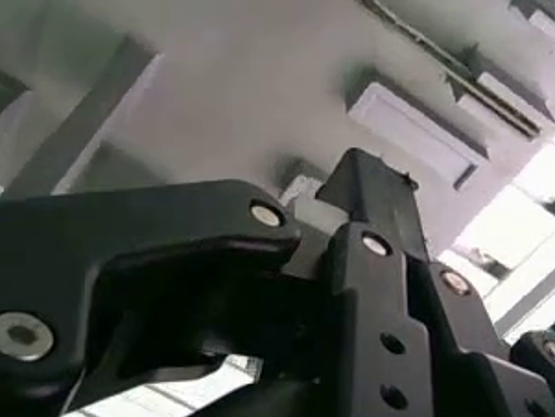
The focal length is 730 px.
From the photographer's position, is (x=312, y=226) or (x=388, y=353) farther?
(x=312, y=226)

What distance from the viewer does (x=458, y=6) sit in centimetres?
26.0

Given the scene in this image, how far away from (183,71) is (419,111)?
3.57 inches

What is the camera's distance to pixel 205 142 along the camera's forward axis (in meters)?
0.30

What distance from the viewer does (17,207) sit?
0.09 metres

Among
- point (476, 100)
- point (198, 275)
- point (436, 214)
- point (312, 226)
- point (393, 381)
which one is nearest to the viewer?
point (393, 381)

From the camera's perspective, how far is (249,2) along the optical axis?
0.27 metres

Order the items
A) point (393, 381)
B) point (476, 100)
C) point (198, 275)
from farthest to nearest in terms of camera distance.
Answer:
point (476, 100) → point (198, 275) → point (393, 381)

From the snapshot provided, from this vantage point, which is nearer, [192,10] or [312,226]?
[312,226]

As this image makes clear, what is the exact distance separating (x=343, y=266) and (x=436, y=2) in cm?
17.5

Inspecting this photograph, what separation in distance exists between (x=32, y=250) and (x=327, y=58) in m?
0.20

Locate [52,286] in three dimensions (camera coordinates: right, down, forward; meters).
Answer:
(-0.025, 0.009, 0.083)

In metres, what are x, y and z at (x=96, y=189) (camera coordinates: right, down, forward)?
(-0.077, -0.008, 0.319)

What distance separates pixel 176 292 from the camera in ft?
0.35

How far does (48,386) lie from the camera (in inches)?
2.80

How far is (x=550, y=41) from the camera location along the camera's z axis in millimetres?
263

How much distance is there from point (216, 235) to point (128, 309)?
16 mm

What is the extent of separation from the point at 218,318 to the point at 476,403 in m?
0.04

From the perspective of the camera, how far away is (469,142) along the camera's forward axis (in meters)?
0.28

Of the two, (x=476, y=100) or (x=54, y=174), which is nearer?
(x=54, y=174)

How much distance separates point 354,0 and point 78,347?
21.2cm

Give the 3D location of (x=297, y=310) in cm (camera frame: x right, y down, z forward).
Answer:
(0.3, 1.6, 11.6)

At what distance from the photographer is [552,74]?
269mm
